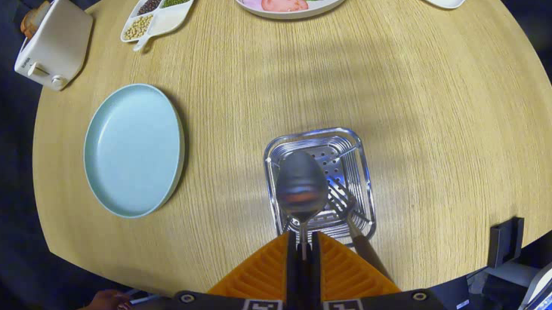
**In this picture, how far from the camera is the point at 342,4 (centimeters)? Leave out the unit.**
30.5

**Figure out whether the point at 258,276 or the point at 435,185 is nearer the camera.**
point at 258,276

**what depth is the point at 224,67 at
(Unit: centimeters) Leave out the unit.**
32.3

